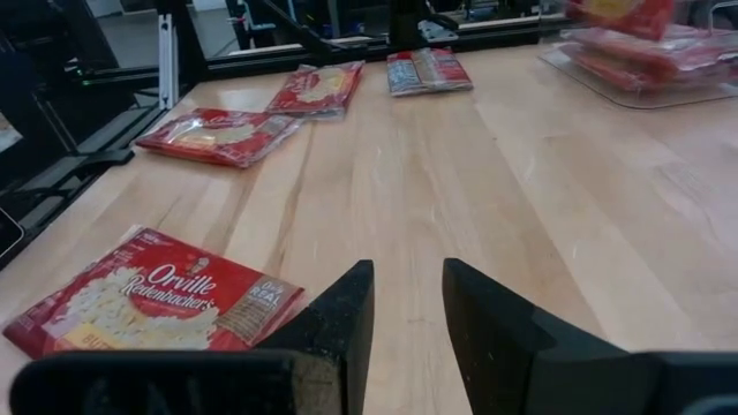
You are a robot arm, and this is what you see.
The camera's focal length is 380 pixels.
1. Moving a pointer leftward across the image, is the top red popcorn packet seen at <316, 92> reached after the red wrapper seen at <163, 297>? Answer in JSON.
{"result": "no"}
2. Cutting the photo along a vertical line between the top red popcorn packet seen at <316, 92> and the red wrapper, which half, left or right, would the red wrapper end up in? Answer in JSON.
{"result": "left"}
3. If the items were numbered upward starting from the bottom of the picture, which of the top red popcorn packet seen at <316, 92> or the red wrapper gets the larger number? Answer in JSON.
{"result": "the top red popcorn packet"}
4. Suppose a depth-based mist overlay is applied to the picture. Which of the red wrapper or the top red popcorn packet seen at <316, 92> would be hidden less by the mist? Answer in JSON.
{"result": "the red wrapper"}
